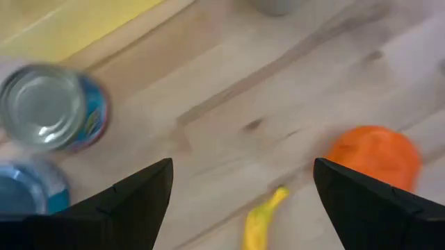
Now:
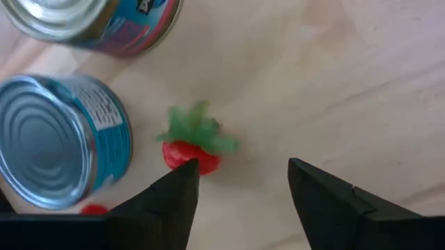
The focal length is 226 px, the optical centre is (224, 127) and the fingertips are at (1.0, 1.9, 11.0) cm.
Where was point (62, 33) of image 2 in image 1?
[51, 145]
